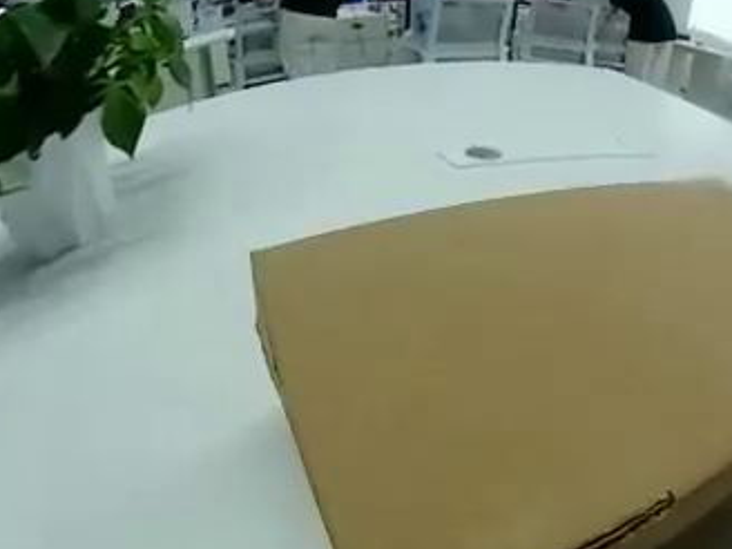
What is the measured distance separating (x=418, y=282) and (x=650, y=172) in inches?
17.94

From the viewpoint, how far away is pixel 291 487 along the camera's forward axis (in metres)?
0.20

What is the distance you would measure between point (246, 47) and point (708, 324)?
309.9cm

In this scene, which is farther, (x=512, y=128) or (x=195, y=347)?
(x=512, y=128)

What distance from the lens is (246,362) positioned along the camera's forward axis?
10.70 inches

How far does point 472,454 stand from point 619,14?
357.2 cm

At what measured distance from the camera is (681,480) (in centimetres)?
8.8

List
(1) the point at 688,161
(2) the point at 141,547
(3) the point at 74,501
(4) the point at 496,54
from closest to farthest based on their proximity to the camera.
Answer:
(2) the point at 141,547 → (3) the point at 74,501 → (1) the point at 688,161 → (4) the point at 496,54

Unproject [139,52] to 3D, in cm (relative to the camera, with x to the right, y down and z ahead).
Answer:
(-24.1, -23.6, 40.7)

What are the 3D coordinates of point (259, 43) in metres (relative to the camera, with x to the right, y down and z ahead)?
(-0.723, -1.463, 2.667)

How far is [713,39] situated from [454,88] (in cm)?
469.6

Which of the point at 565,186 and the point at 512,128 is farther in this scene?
the point at 512,128

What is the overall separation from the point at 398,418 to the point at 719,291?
13.7cm

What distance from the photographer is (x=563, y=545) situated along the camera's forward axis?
81mm

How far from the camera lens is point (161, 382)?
26.7cm

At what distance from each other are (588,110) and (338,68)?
7.613 feet

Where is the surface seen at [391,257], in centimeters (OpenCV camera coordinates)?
(1.0, -0.6, 17.7)

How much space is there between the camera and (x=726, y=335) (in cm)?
12.6

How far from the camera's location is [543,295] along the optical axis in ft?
0.49

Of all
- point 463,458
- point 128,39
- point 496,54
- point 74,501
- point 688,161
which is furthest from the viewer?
point 496,54

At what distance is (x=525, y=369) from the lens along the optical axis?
0.406ft

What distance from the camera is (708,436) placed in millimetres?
96
